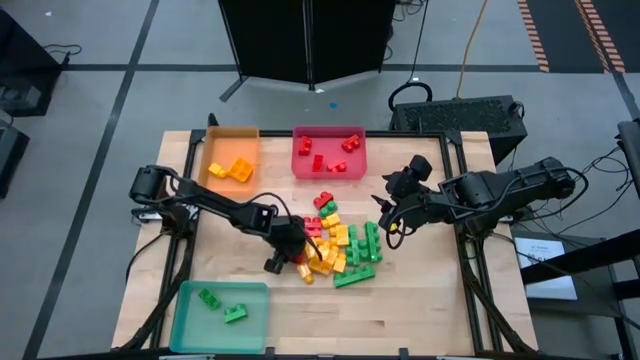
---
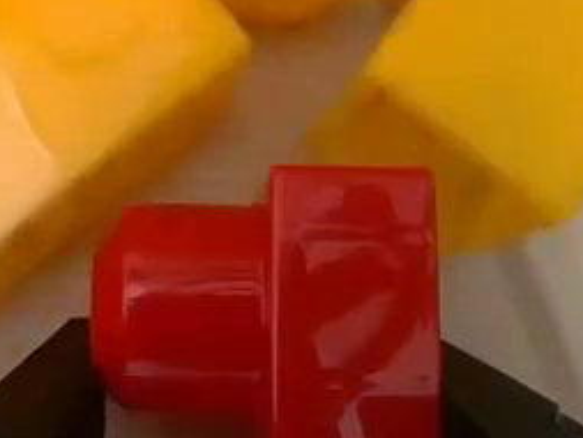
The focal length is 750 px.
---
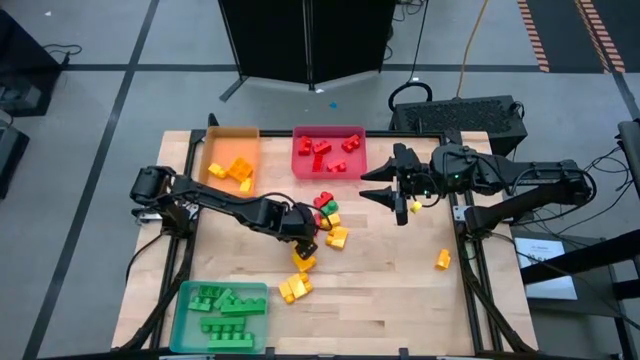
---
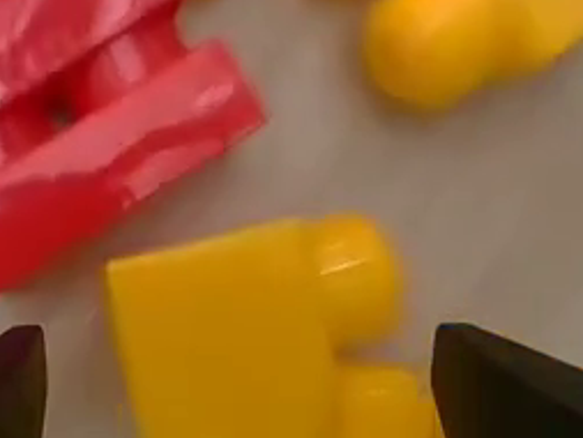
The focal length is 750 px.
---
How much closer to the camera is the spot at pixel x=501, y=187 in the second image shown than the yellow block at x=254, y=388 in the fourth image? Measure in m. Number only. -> 0.039
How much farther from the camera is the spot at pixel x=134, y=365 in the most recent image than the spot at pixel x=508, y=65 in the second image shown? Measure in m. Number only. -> 0.035
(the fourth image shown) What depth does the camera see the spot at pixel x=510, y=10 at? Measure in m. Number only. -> 0.155
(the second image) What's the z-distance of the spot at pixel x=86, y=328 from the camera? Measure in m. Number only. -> 0.098
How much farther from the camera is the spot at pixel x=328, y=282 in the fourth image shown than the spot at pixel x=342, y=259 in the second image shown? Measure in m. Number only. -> 0.062
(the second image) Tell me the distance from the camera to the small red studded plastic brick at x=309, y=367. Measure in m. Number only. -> 0.076
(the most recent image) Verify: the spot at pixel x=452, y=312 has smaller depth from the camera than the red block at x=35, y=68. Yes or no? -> No.
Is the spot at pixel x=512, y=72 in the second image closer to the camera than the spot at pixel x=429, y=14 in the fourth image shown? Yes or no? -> Yes.
